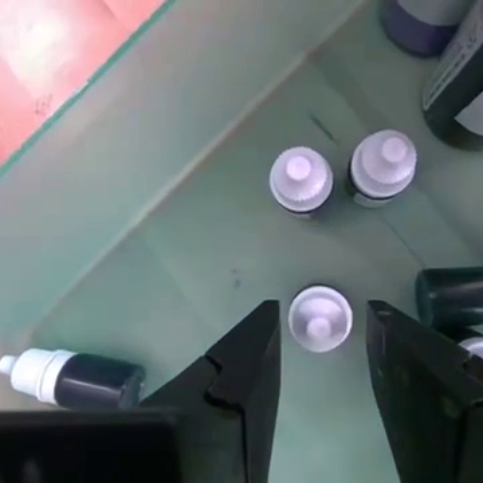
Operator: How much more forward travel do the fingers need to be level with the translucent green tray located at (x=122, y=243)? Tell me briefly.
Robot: That'd be 55 millimeters.
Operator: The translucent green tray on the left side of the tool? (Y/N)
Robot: Y.
